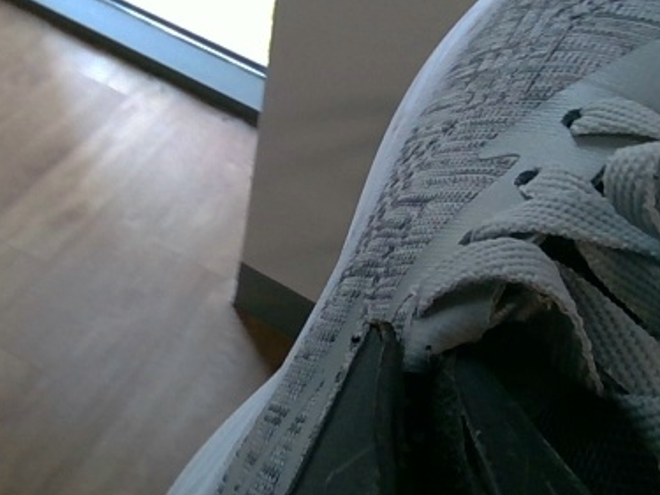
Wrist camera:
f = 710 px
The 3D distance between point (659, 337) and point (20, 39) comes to 132.4 cm.
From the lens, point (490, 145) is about 11.8 cm away.
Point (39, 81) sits 116.1 cm from the camera.
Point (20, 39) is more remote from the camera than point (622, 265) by 112.6 cm.
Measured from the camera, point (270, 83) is 62.9 cm away.
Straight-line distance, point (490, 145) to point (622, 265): 3.5 cm.
